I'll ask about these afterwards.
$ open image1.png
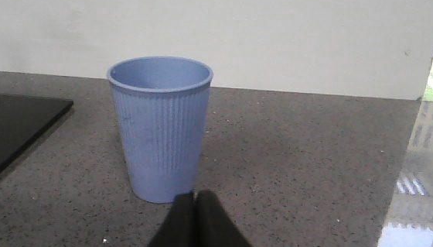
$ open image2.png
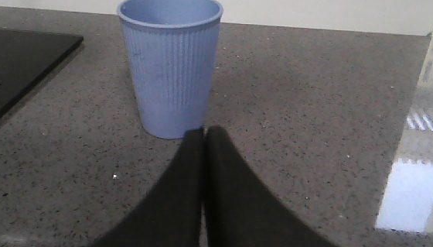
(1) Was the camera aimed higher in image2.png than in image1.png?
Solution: no
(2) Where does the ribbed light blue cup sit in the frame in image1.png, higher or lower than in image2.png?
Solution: lower
